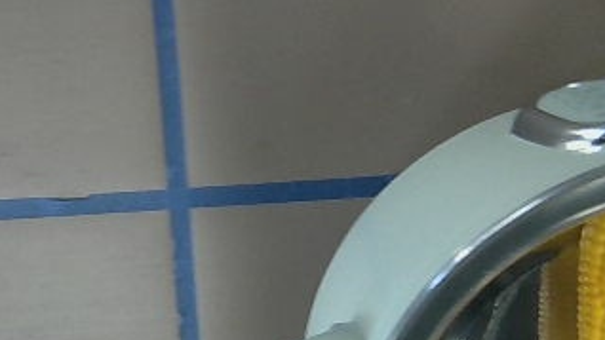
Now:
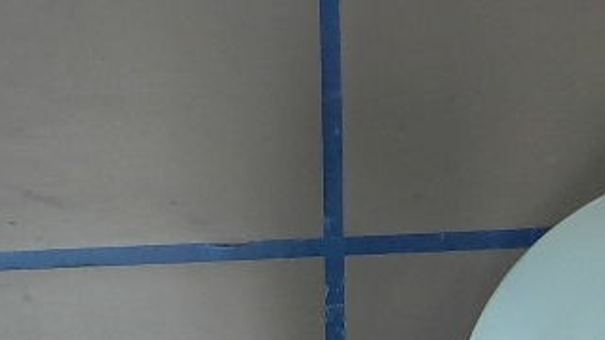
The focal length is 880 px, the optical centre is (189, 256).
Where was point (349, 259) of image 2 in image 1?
[195, 211]
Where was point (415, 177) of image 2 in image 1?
[262, 121]
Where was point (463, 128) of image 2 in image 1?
[310, 66]
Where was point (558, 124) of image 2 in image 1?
[413, 60]
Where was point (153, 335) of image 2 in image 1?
out of view
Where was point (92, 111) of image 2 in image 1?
out of view
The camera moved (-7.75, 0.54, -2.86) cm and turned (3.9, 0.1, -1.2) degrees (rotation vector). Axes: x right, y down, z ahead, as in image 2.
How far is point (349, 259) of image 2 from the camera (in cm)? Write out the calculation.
Same point in image 1: (195, 211)
Lens distortion: small
Corrected for the turn = (195, 211) rotated by (-3.9, -0.1, 1.2) degrees = (194, 271)
Disparity in x = 194 - 349 = -155 px
Pixels from centre = 194 - 189 = 5 px
Depth = (focal length · move right - pixels from centre · move ahead) / disparity = (880 · (-7.75) - 5 · (-2.86)) / (-155) = (-6820 - (-14.3)) / (-155) = -6805.7 / (-155) = 43.9 cm
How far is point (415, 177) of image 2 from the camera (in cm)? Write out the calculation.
Same point in image 1: (262, 121)
Lens distortion: small
Corrected for the turn = (262, 121) rotated by (-3.9, -0.1, 1.2) degrees = (262, 183)
Disparity in x = 262 - 415 = -153 px
Pixels from centre = 262 - 189 = 73 px
Depth = (focal length · move right - pixels from centre · move ahead) / disparity = (880 · (-7.75) - 73 · (-2.86)) / (-153) = (-6820 - (-208.78)) / (-153) = -6611.22 / (-153) = 43.2 cm
